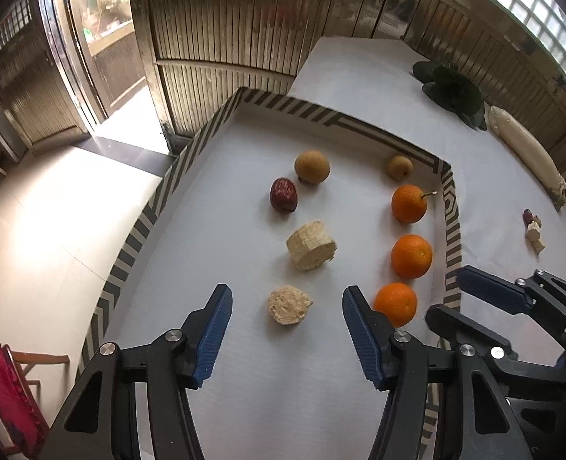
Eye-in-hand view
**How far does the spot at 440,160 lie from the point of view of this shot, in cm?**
It's about 19.0 centimeters away.

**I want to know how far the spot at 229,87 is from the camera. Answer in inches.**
Approximately 28.8 inches.

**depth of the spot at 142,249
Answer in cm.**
That's 14.0 centimeters.

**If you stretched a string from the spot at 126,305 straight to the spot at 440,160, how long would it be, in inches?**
About 11.6 inches, straight-line.

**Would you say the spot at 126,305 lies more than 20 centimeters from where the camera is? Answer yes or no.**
No

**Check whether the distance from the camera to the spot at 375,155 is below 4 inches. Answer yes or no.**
No

